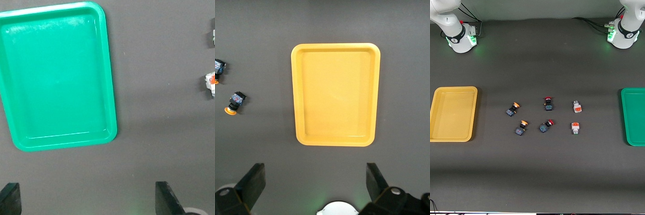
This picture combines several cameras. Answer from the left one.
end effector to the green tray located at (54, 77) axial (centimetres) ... 40.6
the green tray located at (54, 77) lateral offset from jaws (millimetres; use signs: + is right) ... -110
